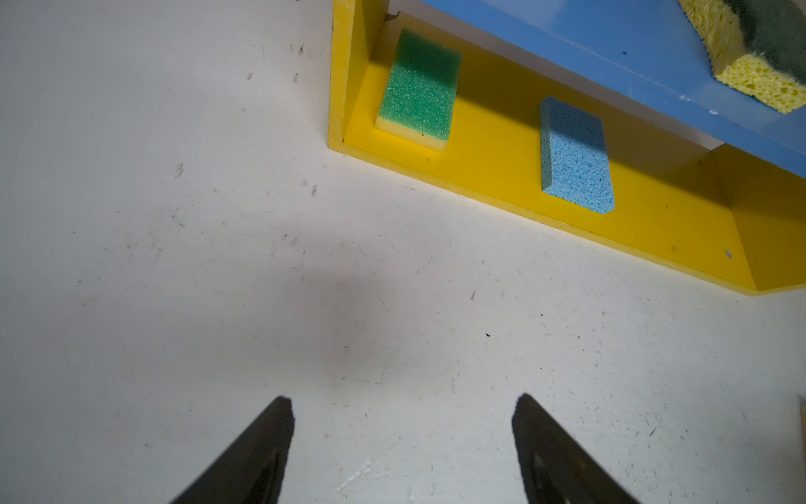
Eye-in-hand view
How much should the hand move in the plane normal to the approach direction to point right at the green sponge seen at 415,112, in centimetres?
right: 1.3, then up: 7.3

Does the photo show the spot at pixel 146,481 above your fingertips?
No.

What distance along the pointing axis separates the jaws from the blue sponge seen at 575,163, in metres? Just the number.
0.240

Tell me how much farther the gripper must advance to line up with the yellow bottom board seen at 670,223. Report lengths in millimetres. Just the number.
241

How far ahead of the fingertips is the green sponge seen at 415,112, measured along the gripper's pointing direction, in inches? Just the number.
8.5

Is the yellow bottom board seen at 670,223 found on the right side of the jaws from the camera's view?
Yes.

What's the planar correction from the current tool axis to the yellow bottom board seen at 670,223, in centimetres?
right: 31.1, then down: 3.7

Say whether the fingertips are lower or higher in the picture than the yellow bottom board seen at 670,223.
Lower.

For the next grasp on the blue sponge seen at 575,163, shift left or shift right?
right

